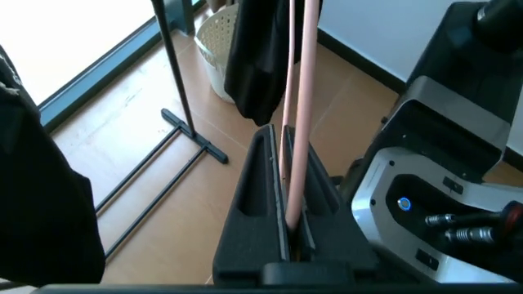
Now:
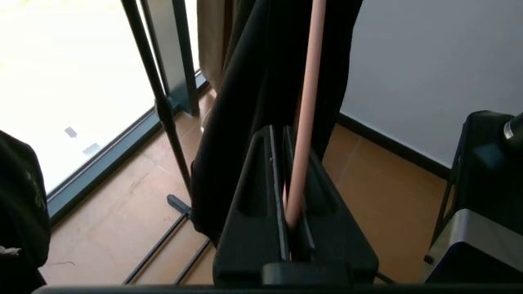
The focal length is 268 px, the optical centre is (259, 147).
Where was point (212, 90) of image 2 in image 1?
[209, 9]
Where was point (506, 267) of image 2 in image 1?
[445, 119]
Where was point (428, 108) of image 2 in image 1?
[427, 36]
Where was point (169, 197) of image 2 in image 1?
[163, 110]
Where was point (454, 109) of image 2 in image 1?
hidden
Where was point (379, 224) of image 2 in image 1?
[362, 149]
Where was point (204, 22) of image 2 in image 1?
out of view
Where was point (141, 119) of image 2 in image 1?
[135, 33]
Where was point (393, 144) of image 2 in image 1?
[387, 77]
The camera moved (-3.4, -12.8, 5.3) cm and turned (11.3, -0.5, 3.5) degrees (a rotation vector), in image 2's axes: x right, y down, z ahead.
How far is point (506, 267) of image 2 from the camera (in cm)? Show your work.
In image 1: (445, 119)
Lens distortion: small
With the camera's turn undone = (445, 119) rotated by (-11.3, 0.5, -3.5) degrees = (447, 161)
Parallax in y = 161 - 267 = -106 px
Pixels from centre = 161 - 147 = 14 px
Depth = (focal length * move down - pixels from centre * move ahead) / parallax = (268 * (-12.8) - 14 * 5.3) / (-106) = (-3430.4 - 74.2) / (-106) = -3504.6 / (-106) = 33.1 cm
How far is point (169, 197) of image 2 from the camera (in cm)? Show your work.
In image 1: (163, 110)
Lens distortion: small
With the camera's turn undone = (163, 110) rotated by (-11.3, 0.5, -3.5) degrees = (166, 169)
Parallax in y = 169 - 197 = -28 px
Pixels from centre = 169 - 147 = 22 px
Depth = (focal length * move down - pixels from centre * move ahead) / parallax = (268 * (-12.8) - 22 * 5.3) / (-28) = (-3430.4 - 116.6) / (-28) = -3547 / (-28) = 126.7 cm
